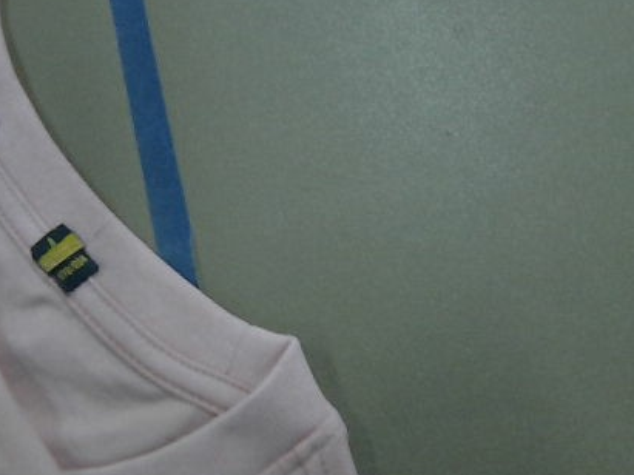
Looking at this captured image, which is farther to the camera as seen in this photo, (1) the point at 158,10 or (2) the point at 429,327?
(1) the point at 158,10

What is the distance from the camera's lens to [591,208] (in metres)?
0.19

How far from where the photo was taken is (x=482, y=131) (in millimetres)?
198

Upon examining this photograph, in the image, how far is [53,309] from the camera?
18.1cm

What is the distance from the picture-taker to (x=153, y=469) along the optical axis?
170 millimetres

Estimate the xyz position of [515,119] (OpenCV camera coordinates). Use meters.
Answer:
(0.054, -0.032, 0.199)

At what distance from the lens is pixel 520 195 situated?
0.632 ft

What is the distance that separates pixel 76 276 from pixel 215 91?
6.5cm

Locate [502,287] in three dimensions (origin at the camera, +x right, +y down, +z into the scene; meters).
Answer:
(0.047, 0.013, 0.185)

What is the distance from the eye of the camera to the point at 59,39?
209 mm

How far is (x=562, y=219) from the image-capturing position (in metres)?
0.19

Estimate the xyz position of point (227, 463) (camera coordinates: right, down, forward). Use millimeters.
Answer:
(-21, 54, 170)

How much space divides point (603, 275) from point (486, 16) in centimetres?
8.0

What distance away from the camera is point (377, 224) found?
0.19m

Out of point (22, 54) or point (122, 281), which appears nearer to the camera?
point (122, 281)

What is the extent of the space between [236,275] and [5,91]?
8.8 cm

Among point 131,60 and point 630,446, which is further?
point 131,60

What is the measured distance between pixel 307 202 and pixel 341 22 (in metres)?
0.06

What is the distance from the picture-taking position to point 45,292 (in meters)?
0.18

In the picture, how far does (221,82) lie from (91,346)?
8.2 cm

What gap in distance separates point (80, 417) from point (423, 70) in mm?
131
